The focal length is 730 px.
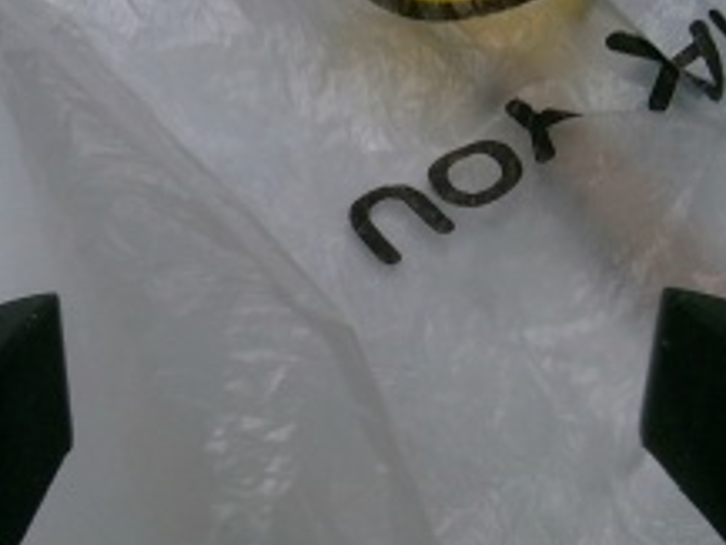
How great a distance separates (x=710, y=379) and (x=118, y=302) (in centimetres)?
14.6

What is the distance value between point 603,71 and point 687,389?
0.619ft

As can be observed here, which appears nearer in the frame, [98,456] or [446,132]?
[98,456]

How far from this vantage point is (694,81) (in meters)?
0.26

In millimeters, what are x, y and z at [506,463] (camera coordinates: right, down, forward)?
(33, 44, 171)

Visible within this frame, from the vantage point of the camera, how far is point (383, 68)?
0.25 metres

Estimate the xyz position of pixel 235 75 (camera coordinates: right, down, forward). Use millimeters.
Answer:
(-44, -68, 249)

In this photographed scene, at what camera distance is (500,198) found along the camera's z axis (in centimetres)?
22.5

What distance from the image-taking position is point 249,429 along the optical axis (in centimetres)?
17.2

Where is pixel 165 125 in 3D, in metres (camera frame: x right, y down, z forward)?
(-0.065, -0.048, 0.233)

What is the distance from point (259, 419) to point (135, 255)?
0.205 feet

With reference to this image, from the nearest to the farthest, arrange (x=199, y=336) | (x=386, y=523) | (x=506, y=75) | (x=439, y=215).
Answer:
(x=386, y=523) → (x=199, y=336) → (x=439, y=215) → (x=506, y=75)

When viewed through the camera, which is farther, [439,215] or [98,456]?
[439,215]

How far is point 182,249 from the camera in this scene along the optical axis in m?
0.20

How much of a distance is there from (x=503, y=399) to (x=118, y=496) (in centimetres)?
9.4

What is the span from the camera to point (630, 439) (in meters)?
0.18

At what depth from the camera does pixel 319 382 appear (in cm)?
18.0

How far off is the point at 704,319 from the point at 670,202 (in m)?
0.14

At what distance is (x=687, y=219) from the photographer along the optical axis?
0.22 metres

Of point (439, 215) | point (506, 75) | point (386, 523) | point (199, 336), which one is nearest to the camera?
point (386, 523)

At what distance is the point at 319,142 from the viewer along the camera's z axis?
0.766 feet

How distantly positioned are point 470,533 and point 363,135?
0.422 ft

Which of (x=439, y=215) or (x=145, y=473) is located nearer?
(x=145, y=473)
